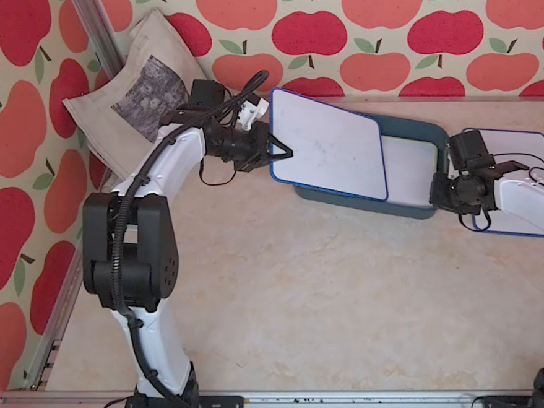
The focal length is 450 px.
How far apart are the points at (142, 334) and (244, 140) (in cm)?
35.6
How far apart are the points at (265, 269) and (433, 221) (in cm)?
37.7
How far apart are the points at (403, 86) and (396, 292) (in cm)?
57.6
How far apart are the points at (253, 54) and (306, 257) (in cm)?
53.8
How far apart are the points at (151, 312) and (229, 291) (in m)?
0.378
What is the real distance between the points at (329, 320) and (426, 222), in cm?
29.5
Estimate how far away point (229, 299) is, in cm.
88.8
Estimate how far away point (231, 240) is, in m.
0.968
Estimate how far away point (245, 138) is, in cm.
81.5
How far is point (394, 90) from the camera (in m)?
1.264
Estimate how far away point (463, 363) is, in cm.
81.8
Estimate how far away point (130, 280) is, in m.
0.517
